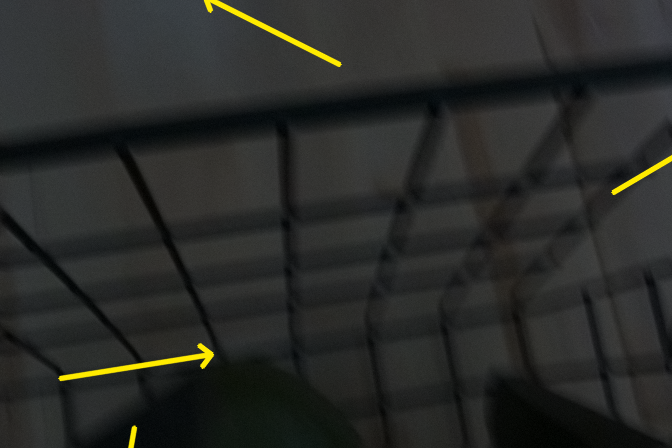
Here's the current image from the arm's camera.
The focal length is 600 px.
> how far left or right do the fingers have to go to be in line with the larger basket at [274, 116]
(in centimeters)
left by 1.6cm
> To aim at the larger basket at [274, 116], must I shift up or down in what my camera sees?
up
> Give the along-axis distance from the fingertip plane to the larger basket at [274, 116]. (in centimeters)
1.1cm
